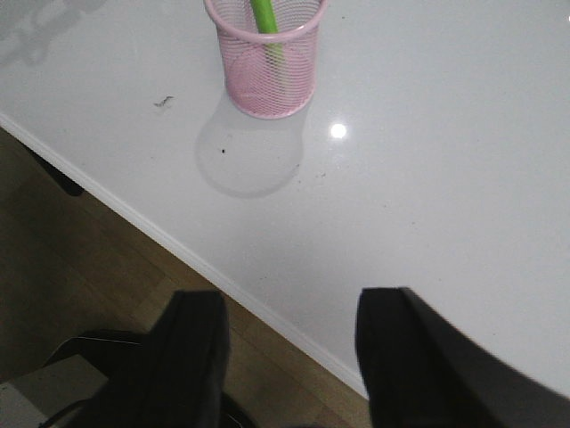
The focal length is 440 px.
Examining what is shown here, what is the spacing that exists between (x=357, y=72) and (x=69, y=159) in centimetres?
26.7

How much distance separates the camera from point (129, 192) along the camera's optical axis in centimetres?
36.4

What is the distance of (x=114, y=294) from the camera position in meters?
1.118

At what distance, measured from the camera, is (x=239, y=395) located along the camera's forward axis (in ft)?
3.348

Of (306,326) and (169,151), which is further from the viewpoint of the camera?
(169,151)

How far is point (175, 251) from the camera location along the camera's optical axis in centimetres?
34.5

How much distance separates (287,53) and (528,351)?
0.897 feet

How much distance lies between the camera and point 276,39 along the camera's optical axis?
29.7 centimetres

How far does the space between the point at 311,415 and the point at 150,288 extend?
0.494 metres

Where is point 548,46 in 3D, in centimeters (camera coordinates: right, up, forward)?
(25.4, 14.9, 42.1)

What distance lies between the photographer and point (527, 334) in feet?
1.047

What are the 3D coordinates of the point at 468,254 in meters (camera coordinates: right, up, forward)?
(0.144, -0.039, 0.342)

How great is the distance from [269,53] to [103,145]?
0.555 ft

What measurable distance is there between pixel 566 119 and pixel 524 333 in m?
0.196

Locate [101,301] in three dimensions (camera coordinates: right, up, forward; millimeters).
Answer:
(-453, -247, 1111)

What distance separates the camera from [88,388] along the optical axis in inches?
31.11

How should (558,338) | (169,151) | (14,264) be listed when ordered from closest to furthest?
(558,338) < (169,151) < (14,264)

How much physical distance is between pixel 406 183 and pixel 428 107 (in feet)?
0.263

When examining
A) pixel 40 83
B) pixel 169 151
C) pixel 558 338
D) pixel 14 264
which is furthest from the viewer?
pixel 14 264

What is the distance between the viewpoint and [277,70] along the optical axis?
0.333 meters

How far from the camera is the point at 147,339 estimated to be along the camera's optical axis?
0.298 ft

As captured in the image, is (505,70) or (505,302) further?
(505,70)

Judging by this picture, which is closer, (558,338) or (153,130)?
(558,338)
